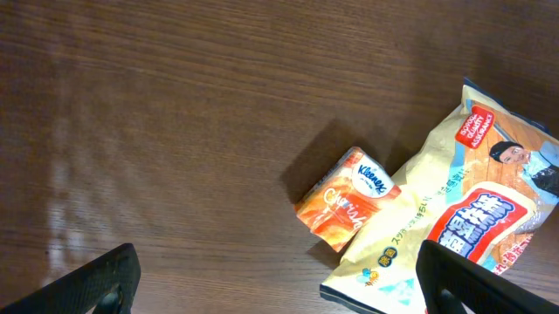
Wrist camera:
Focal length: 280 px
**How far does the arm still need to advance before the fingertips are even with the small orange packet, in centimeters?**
11.7 centimetres.

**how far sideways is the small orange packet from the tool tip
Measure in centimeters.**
4.7 centimetres right.

